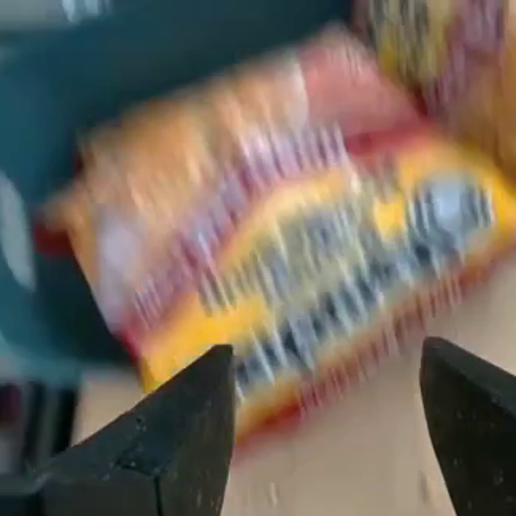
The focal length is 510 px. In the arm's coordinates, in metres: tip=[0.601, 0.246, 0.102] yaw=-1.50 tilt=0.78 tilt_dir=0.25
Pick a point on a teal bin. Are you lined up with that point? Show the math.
Teal bin: pixel (107, 64)
Spot straight below the gripper: (346, 433)
Offset right in the image ≈ -0.093 m
Offset up in the image ≈ 0.151 m
Image right, in the arm's axes = (cos(yaw), sin(yaw)) = (cos(-1.50), sin(-1.50)) = (0.071, -0.997)
Image up, in the arm's axes = (-sin(yaw), cos(yaw)) = (0.997, 0.071)
Move = offset right × image right + offset up × image up = -0.093 × (0.071, -0.997) + 0.151 × (0.997, 0.071) = (0.144, 0.103) m
Goal = tip + move = (0.601, 0.246) + (0.144, 0.103) = (0.745, 0.349) m
Distance to move = √(0.144² + 0.103²) = 0.177 m
Lined up (within 0.02 m)? 0.177 ≥ 0.02, so no
